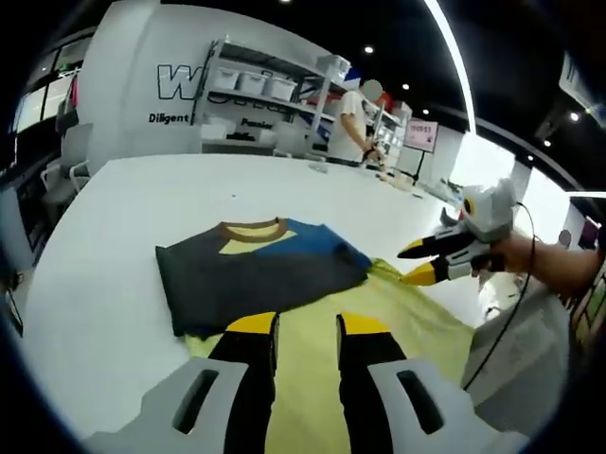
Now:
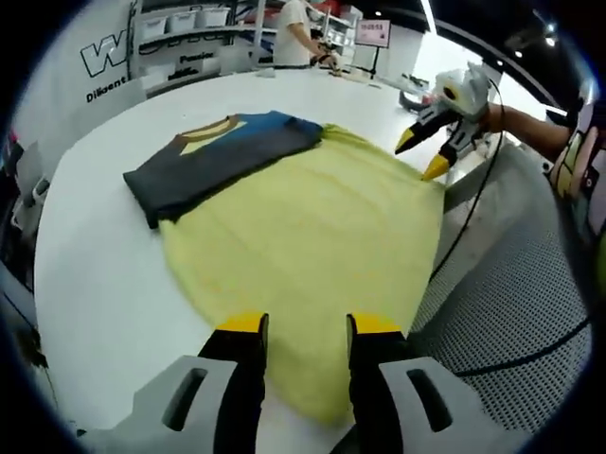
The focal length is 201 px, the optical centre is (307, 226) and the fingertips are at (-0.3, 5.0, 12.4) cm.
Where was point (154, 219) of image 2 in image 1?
[181, 330]
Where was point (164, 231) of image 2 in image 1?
[190, 347]
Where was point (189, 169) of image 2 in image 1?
[227, 280]
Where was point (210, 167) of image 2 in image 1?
[249, 286]
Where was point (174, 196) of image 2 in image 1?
[207, 312]
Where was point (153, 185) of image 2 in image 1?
[186, 286]
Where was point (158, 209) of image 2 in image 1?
[189, 327]
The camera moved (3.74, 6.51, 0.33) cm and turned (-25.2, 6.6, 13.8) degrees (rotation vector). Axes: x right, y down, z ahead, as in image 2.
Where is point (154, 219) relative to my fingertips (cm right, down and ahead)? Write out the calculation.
Match in image 1: (181, 330)
Lens distortion: too large to triangulate
Depth ≈ 15.9 cm
Right of the camera ≈ -15.3 cm
Down from the camera ≈ -0.7 cm
From the fingertips = (right, down, depth) - fingertips = (-15.3, -0.7, 15.9) - (-0.3, 5.0, 12.4) = (-15.0, -5.7, 3.5) cm
If I closed now, would that point be between the fingertips? no
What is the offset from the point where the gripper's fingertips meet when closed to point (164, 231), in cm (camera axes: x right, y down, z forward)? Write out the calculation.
Match in image 1: (190, 347)
Lens distortion: too large to triangulate
Depth ≈ 16.3 cm
Right of the camera ≈ -14.2 cm
Down from the camera ≈ 0.4 cm
From the fingertips = (right, down, depth) - fingertips = (-14.2, 0.4, 16.3) - (-0.3, 5.0, 12.4) = (-13.9, -4.6, 3.9) cm
If I closed now, would that point be between the fingertips? no
